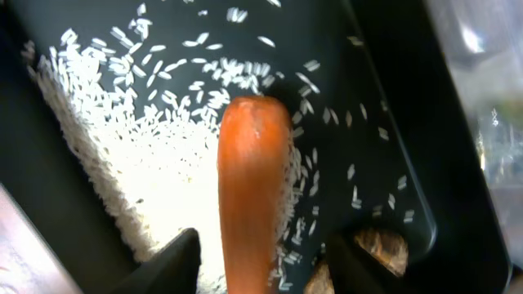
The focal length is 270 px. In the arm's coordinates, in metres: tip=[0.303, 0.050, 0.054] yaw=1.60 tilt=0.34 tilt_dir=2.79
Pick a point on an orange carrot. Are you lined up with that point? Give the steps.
Orange carrot: pixel (253, 147)
Going straight down, the gripper lands at: (259, 236)
Offset right in the image ≈ -0.002 m
Offset up in the image ≈ 0.033 m
Image right, in the arm's axes = (cos(yaw), sin(yaw)) = (cos(1.60), sin(1.60)) = (-0.029, 1.000)
Image up, in the arm's axes = (-sin(yaw), cos(yaw)) = (-1.000, -0.029)
Move = offset right × image right + offset up × image up = -0.002 × (-0.029, 1.000) + 0.033 × (-1.000, -0.029) = (-0.033, -0.003) m
Goal = tip + move = (0.303, 0.050) + (-0.033, -0.003) = (0.270, 0.047) m
Distance to move = √((-0.033)² + (-0.003)²) = 0.033 m
Lined up (within 0.02 m)? 0.033 ≥ 0.02, so no
